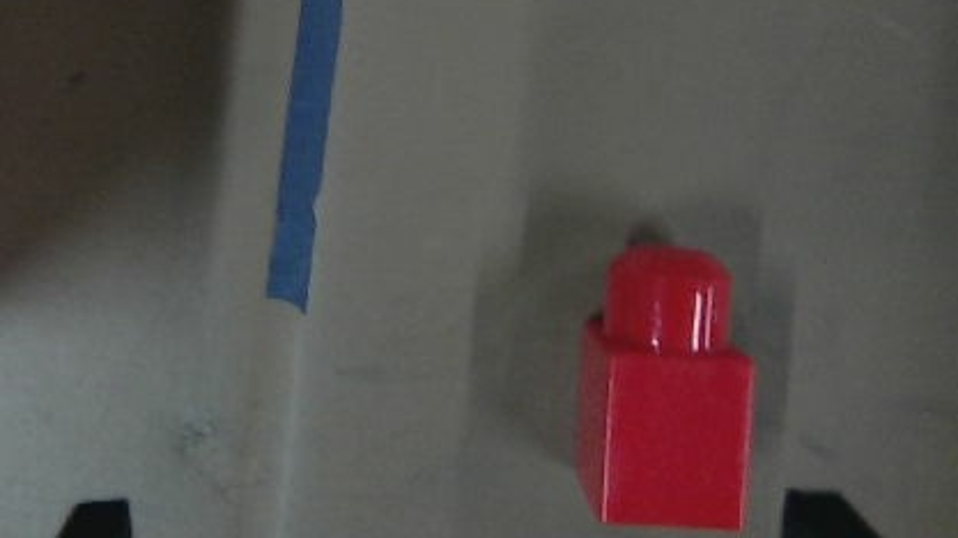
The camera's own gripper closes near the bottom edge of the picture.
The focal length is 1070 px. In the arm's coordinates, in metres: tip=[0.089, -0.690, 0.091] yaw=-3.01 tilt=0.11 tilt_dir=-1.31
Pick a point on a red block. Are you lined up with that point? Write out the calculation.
Red block: at (667, 394)
Spot straight below the gripper: (429, 376)
Offset right in the picture ~ 0.049 m
Offset up in the picture ~ 0.003 m
Picture right, in the arm's axes = (cos(yaw), sin(yaw)) = (cos(-3.01), sin(-3.01)) = (-0.991, -0.131)
Picture up, in the arm's axes = (-sin(yaw), cos(yaw)) = (0.131, -0.991)
Move = offset right * picture right + offset up * picture up = 0.049 * (-0.991, -0.131) + 0.003 * (0.131, -0.991) = (-0.048, -0.009) m
Target = tip + move = (0.089, -0.690) + (-0.048, -0.009) = (0.041, -0.699) m
Distance to move = sqrt((-0.048)**2 + (-0.009)**2) = 0.049 m
Lined up (within 0.02 m)? 0.049 >= 0.02, so no
